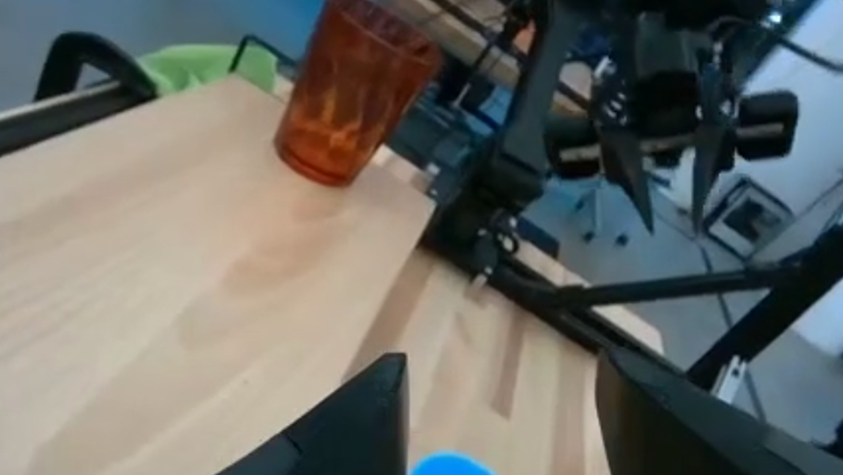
In real life, the orange cup is about 13.4 cm long.
The real-world width of the orange cup is close to 7.1 cm.
Along the camera's viewing axis, the orange cup is 41.7 cm out.
